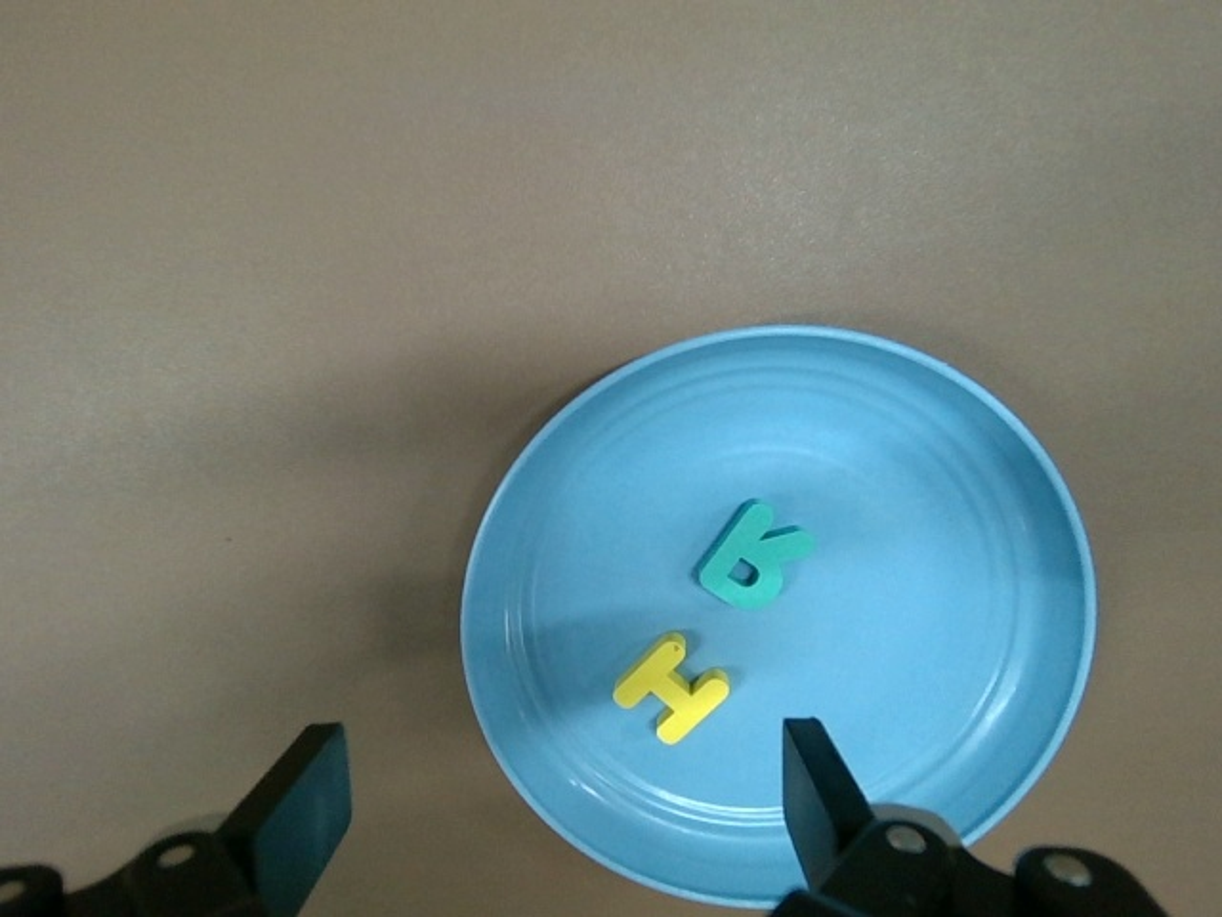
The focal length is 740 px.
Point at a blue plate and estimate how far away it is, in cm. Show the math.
Position in the image: (955, 554)
Edge pixels: (472, 702), (1077, 515)
Size in the image = sqrt((1077 - 472)**2 + (702 - 515)**2) = 633 px
Real size ~ 19.3 cm
Depth = focal length * real size / size in the image = 740 * 19.3 / 633 = 22.6 cm
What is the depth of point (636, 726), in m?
0.261
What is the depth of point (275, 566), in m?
0.259
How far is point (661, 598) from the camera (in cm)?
25.0
